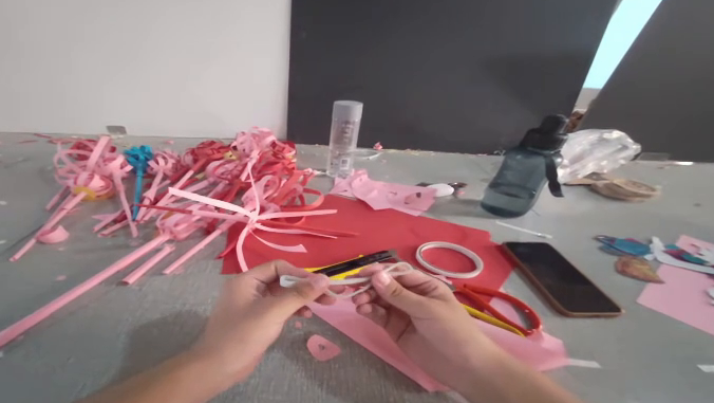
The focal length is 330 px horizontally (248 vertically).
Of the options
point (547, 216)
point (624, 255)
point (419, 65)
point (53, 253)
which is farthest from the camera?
point (419, 65)

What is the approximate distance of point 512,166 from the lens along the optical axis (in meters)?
0.60

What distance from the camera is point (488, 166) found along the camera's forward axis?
0.91m

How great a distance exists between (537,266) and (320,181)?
1.486 feet

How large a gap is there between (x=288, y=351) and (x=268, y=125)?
787 millimetres

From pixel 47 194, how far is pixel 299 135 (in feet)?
2.10

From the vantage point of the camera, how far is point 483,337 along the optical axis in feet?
0.87

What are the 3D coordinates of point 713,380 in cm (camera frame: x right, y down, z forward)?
(35.4, 23.8, 35.9)

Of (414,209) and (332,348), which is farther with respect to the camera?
(414,209)

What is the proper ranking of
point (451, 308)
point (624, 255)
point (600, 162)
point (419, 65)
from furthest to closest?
point (419, 65) → point (600, 162) → point (624, 255) → point (451, 308)

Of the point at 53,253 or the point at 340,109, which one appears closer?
the point at 53,253

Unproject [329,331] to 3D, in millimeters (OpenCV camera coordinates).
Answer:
(-30, 186, 346)

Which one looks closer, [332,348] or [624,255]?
[332,348]

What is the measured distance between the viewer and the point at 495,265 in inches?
19.53

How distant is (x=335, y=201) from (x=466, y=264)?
0.27 metres

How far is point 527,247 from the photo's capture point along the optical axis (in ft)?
1.80

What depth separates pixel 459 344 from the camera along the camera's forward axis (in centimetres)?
25.9

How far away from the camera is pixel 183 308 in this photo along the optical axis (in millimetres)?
350

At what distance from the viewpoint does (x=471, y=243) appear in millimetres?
539

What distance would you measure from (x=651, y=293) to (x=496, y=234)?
0.21 meters

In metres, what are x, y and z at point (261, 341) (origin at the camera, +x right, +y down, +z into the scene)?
(-0.076, 0.145, 0.245)

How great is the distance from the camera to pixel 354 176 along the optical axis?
2.447 ft

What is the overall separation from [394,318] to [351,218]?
289 mm
